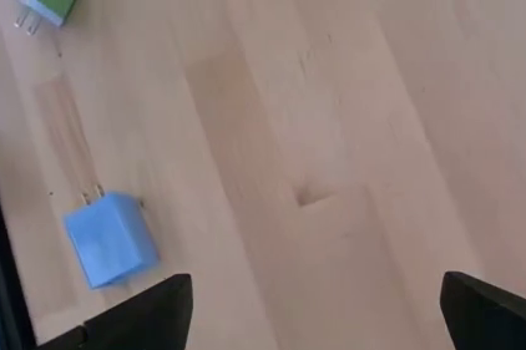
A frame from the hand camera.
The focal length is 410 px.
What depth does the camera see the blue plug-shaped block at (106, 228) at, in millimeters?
approx. 278 millimeters

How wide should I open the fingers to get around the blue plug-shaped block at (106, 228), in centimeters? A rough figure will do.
approx. 5 centimeters

